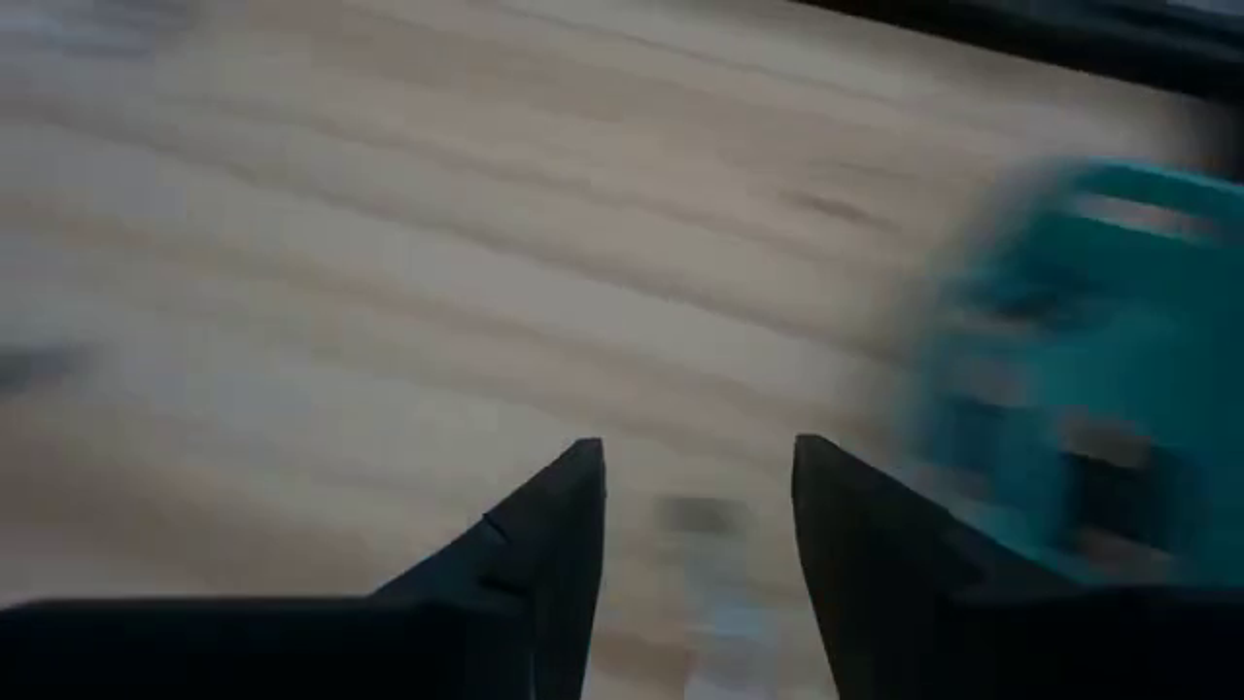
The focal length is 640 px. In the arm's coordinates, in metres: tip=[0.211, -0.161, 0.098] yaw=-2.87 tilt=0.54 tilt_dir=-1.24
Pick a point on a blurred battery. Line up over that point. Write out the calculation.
Blurred battery: pixel (702, 516)
Where the gripper would land: (669, 465)
Error right in the image ≈ 0.011 m
Error up in the image ≈ -0.018 m
Image right, in the arm's axes = (cos(yaw), sin(yaw)) = (cos(-2.87), sin(-2.87)) = (-0.963, -0.268)
Image up, in the arm's axes = (-sin(yaw), cos(yaw)) = (0.268, -0.963)
Move = error right · image right + error up · image up = 0.011 · (-0.963, -0.268) + (-0.018) · (0.268, -0.963) = (-0.015, 0.014) m
New position = tip + move = (0.211, -0.161) + (-0.015, 0.014) = (0.196, -0.147) m
Length of the move = √((-0.015)² + 0.014²) = 0.021 m
Lined up already (within 0.02 m)? 0.021 ≥ 0.02, so no
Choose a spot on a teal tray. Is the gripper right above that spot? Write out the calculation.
Teal tray: pixel (1070, 428)
Where the gripper would land: (669, 465)
Error right in the image ≈ 0.135 m
Error up in the image ≈ 0.012 m
Image right, in the arm's axes = (cos(yaw), sin(yaw)) = (cos(-2.87), sin(-2.87)) = (-0.963, -0.268)
Image up, in the arm's axes = (-sin(yaw), cos(yaw)) = (0.268, -0.963)
Move = error right · image right + error up · image up = 0.135 · (-0.963, -0.268) + 0.012 · (0.268, -0.963) = (-0.127, -0.048) m
New position = tip + move = (0.211, -0.161) + (-0.127, -0.048) = (0.084, -0.209) m
Length of the move = √((-0.127)² + (-0.048)²) = 0.136 m
Lined up (within 0.02 m)? 0.136 ≥ 0.02, so no
